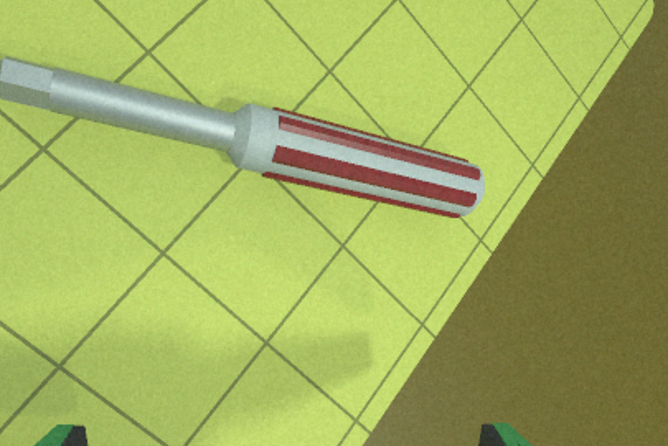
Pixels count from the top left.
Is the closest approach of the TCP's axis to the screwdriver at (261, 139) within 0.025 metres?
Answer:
No
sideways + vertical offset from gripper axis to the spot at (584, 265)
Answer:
The alignment correction needed for the spot at (584, 265) in the gripper frame is 0.110 metres right and 0.011 metres up.
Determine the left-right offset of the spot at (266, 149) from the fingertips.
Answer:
Measured left/right from the fingertips, the spot at (266, 149) sits 0.004 metres left.
